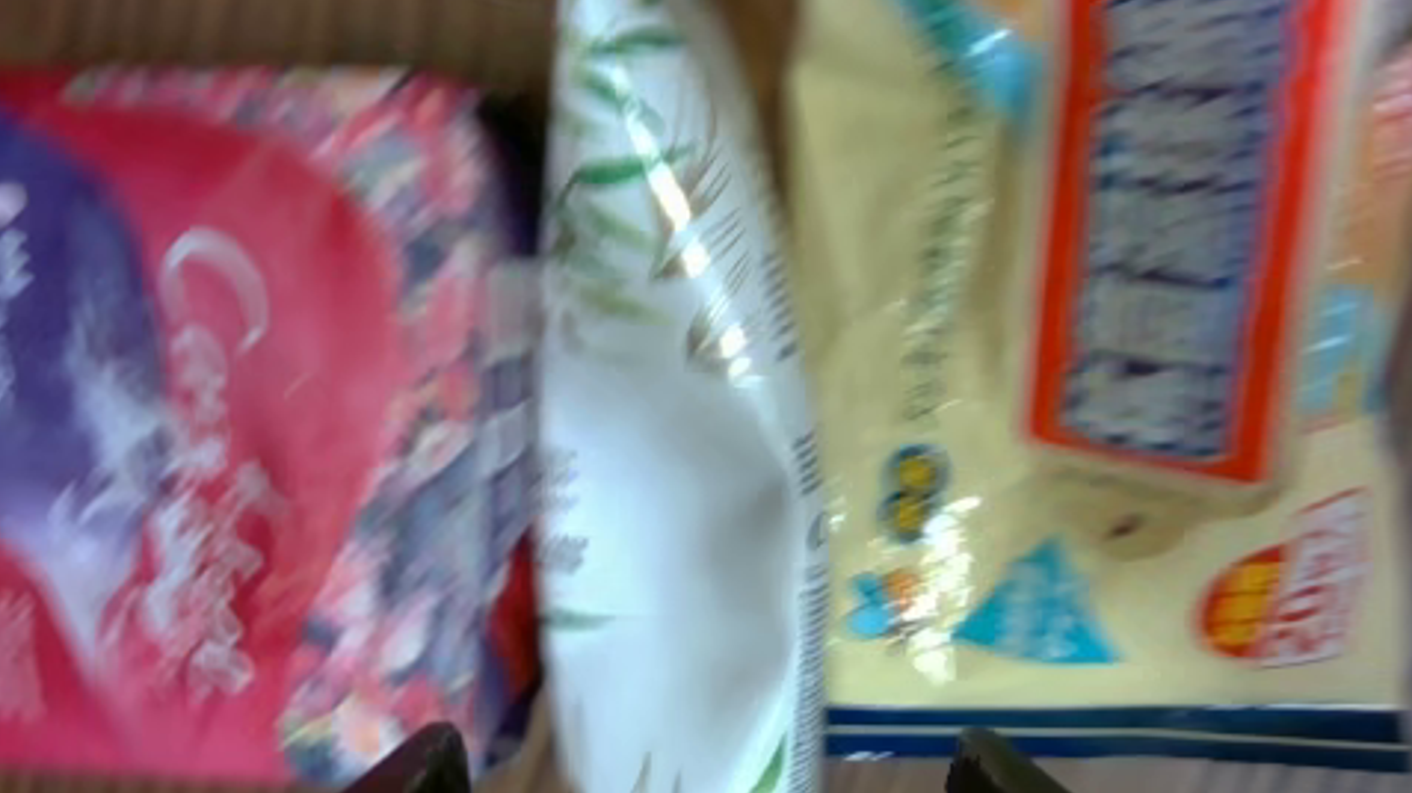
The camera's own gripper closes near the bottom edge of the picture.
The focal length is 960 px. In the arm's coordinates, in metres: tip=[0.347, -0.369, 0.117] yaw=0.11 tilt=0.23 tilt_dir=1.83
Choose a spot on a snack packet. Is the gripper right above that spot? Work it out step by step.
Snack packet: at (682, 522)
Where the gripper would land: (717, 561)
Offset right in the picture ≈ -0.005 m
Offset up in the picture ≈ 0.007 m
Picture right, in the arm's axes = (cos(yaw), sin(yaw)) = (cos(0.11), sin(0.11)) = (0.994, 0.110)
Picture up, in the arm's axes = (-sin(yaw), cos(yaw)) = (-0.110, 0.994)
Move = offset right × picture right + offset up × picture up = -0.005 × (0.994, 0.110) + 0.007 × (-0.110, 0.994) = (-0.006, 0.006) m
Target = tip + move = (0.347, -0.369) + (-0.006, 0.006) = (0.341, -0.363) m
Length of the move = √((-0.006)² + 0.006²) = 0.008 m
Lined up (within 0.02 m)? 0.008 < 0.02, so yes
